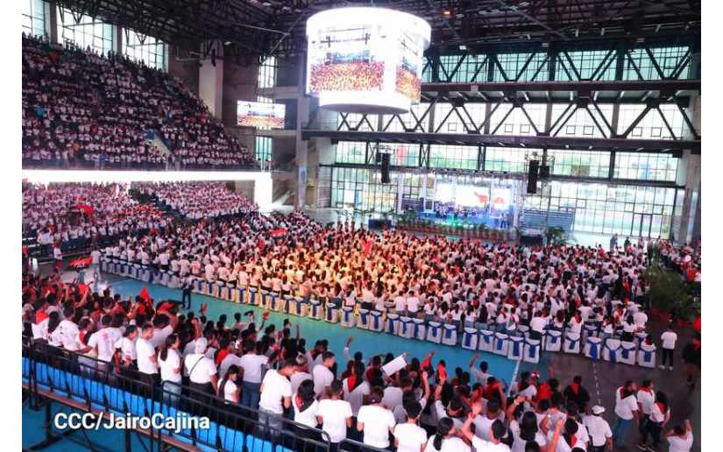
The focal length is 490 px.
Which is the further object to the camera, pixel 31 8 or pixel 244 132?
pixel 244 132

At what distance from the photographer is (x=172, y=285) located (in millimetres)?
16422

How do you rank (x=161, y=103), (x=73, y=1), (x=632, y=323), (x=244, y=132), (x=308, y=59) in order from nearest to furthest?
(x=632, y=323)
(x=308, y=59)
(x=73, y=1)
(x=161, y=103)
(x=244, y=132)

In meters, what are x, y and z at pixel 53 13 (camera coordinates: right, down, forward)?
(-19.25, -13.26, 30.69)

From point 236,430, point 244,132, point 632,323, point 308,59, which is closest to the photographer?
point 236,430

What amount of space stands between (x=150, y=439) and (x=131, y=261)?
12.2m

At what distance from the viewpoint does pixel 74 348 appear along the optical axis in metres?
7.40

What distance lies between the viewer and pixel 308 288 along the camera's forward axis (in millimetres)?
14641

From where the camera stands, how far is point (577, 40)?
94.0 ft

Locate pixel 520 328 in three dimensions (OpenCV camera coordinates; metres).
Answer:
(4.04, 2.59, 12.46)

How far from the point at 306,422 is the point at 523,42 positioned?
3038 centimetres

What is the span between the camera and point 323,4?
2609cm

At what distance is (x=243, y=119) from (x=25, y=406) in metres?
27.7

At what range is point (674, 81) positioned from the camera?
23.4 m

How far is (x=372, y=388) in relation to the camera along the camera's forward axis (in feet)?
20.1

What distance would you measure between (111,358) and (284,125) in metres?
32.7

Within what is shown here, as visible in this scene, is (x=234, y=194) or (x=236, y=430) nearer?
(x=236, y=430)

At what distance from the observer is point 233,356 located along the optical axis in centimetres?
705

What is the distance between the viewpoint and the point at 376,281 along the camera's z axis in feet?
49.9

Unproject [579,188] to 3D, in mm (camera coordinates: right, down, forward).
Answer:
(15214, -2597, 34281)

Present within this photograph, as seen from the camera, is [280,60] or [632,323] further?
[280,60]

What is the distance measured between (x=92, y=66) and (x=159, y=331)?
29978 mm

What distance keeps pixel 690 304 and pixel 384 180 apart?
19.0m
